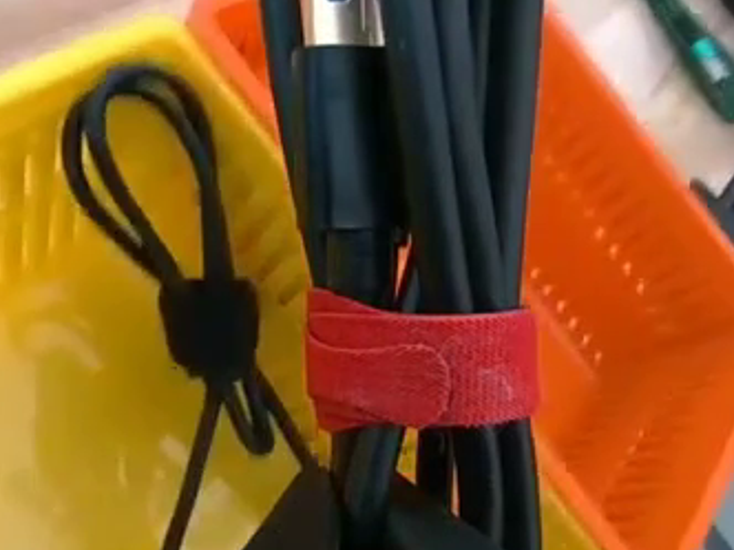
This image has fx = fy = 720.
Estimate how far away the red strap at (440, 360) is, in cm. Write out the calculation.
True size ≈ 2.9 cm
Edge pixels: (308, 360), (538, 360)
Size in pixels = 538 - 308 = 230 px
Depth = focal length × true size / size in pixels = 720 × 2.9 / 230 = 9.1 cm
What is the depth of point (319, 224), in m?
0.090
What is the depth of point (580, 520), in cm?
14.0
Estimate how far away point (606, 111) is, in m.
0.204
